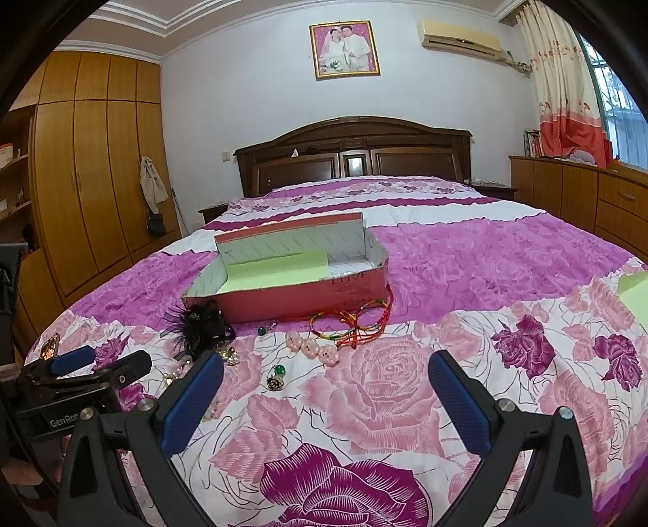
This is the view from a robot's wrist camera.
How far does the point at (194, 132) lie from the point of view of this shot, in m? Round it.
That's 1.86 meters.
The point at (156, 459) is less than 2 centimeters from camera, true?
No.
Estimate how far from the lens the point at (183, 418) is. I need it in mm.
Depth: 66 millimeters.
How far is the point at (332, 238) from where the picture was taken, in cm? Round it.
42 centimeters from the camera.
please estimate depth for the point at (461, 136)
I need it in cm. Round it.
The point at (461, 136) sits about 160 centimeters away.
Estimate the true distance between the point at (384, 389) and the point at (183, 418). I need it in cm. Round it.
About 16 centimeters.
